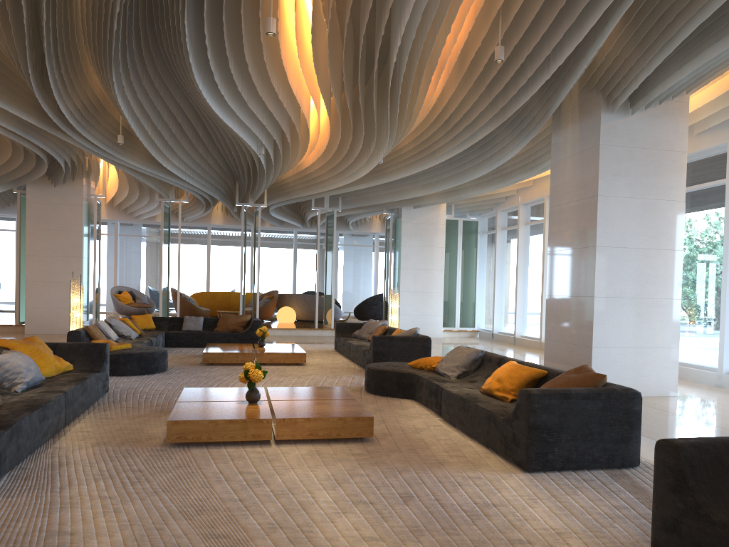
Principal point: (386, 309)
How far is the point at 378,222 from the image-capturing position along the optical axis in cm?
2424

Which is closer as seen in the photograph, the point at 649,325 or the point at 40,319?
the point at 649,325

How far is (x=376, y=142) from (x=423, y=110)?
1.96 m

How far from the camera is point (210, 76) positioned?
7813 mm

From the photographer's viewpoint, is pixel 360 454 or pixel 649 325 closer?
pixel 360 454

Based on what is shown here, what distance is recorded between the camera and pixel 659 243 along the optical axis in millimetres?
8001

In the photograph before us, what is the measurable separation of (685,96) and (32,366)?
8012 mm

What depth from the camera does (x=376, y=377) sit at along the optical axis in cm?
745

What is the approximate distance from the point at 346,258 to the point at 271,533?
21588 mm

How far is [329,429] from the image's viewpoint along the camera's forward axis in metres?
5.06

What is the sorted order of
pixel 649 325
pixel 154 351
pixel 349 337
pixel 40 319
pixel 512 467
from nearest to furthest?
pixel 512 467, pixel 649 325, pixel 154 351, pixel 349 337, pixel 40 319

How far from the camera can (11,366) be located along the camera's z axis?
213 inches

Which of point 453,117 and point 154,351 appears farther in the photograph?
point 453,117

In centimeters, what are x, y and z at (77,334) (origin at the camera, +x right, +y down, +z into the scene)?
(-432, 34, 881)

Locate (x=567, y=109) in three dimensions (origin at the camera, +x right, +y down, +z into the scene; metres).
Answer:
(2.45, -2.72, 8.56)

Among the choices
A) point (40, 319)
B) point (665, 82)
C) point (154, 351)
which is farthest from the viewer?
point (40, 319)

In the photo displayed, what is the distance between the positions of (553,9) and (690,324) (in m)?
6.24

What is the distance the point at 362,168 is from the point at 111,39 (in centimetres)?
576

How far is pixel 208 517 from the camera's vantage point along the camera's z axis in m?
3.38

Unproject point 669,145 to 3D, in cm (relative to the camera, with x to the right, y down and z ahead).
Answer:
(358, -208, 798)

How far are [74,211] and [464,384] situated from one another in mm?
12457

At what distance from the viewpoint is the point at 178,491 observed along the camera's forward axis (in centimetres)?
379

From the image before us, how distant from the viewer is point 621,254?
7879mm
